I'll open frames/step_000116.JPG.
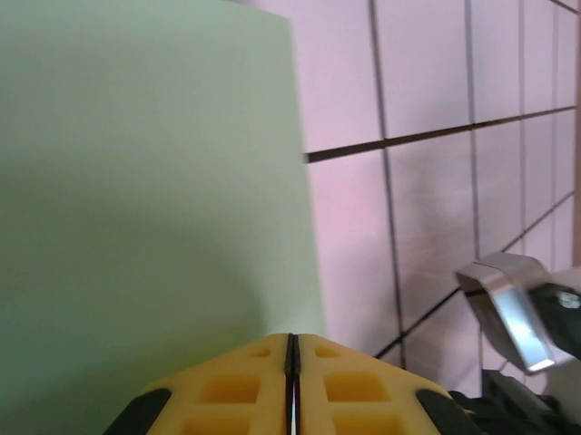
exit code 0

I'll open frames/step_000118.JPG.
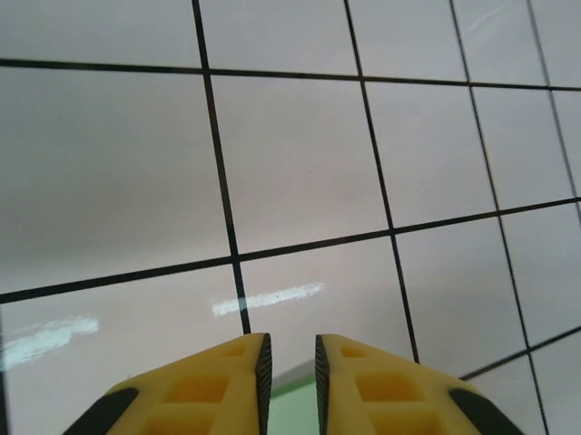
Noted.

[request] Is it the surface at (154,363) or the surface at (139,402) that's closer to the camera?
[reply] surface at (139,402)
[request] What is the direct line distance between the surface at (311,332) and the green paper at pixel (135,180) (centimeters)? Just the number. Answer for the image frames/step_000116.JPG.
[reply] 8.8
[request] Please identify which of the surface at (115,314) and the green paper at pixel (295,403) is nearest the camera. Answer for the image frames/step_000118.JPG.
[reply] surface at (115,314)
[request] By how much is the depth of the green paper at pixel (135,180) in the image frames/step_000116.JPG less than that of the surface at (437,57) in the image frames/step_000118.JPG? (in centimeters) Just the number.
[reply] 17.0
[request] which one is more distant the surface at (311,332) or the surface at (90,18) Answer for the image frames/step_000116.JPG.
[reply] surface at (311,332)
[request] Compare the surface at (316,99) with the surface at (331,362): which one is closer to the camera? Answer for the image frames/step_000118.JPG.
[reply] surface at (331,362)
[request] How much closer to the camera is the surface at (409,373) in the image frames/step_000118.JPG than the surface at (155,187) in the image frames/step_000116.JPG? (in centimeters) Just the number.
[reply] 2.4
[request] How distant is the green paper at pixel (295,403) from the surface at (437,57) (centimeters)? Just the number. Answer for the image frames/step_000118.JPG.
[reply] 24.9
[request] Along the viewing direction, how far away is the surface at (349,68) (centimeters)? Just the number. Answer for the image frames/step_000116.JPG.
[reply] 14.7
